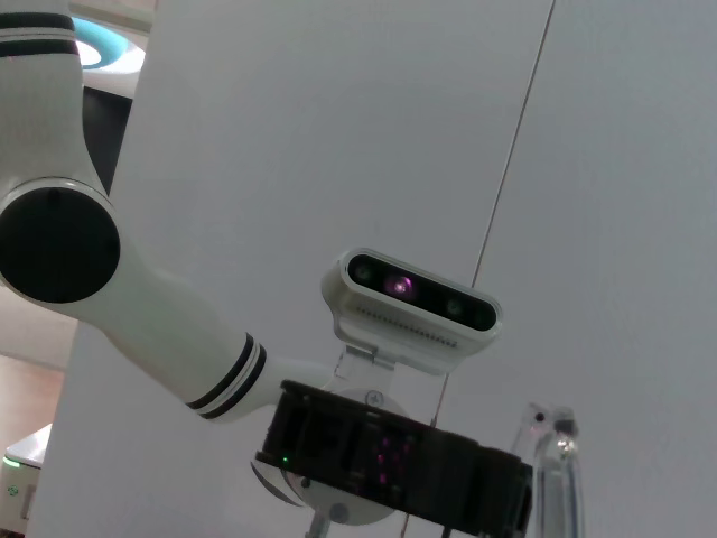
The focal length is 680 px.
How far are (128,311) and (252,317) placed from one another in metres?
0.339

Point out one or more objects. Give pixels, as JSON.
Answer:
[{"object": "glasses", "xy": [555, 476]}]

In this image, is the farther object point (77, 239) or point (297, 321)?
point (297, 321)

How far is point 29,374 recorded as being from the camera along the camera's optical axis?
119.37 inches

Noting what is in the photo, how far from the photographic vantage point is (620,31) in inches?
27.55

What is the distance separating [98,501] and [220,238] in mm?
300

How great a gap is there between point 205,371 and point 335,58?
41.7cm

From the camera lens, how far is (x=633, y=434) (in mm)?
700

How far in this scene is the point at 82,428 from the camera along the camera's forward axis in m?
0.711

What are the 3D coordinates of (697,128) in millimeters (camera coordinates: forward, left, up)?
(699, -338, 145)

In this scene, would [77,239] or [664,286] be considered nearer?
[77,239]

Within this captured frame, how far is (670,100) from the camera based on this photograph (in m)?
0.701

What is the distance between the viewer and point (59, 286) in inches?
13.56

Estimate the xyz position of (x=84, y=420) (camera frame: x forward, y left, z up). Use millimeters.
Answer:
(711, 292, -156)

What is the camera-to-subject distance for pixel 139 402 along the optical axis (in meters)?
0.709

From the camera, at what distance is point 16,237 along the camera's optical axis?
334 millimetres

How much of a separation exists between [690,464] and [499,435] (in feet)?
0.648

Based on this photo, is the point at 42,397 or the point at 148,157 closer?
the point at 148,157
